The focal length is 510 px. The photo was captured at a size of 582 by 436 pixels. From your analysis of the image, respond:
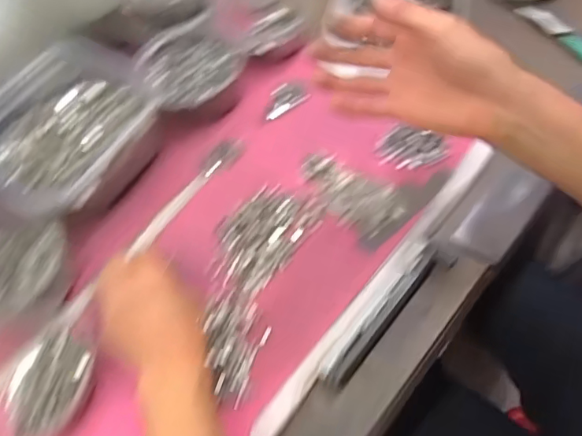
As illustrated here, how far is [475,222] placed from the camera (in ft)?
1.522

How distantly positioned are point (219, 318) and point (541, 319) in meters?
0.377

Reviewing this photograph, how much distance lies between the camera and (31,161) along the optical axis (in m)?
0.560

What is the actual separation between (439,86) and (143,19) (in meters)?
0.416

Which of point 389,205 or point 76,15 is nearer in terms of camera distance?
point 389,205

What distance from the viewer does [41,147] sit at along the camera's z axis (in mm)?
566

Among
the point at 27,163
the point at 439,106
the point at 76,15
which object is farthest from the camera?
the point at 76,15

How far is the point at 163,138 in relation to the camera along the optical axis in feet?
1.937

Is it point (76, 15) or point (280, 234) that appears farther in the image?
point (76, 15)

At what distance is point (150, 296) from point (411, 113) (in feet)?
0.873

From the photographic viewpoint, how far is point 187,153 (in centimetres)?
60.5

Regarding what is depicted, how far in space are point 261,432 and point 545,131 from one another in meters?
0.317

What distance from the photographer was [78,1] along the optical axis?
604mm

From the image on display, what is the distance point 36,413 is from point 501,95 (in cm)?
43.7

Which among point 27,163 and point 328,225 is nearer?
point 328,225

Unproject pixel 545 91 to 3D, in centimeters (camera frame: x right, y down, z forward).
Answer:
(17.4, -8.6, 32.5)

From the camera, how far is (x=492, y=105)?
0.322m

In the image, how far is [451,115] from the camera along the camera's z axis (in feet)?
1.093

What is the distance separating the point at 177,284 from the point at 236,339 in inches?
2.84

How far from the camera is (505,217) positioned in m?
0.456

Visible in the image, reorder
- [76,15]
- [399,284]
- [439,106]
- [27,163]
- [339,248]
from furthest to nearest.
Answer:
[76,15] > [27,163] > [339,248] > [399,284] > [439,106]

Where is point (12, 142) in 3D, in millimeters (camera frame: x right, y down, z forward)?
(-285, -79, 577)

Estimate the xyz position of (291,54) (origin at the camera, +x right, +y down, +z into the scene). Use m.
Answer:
(0.003, -0.197, 0.614)
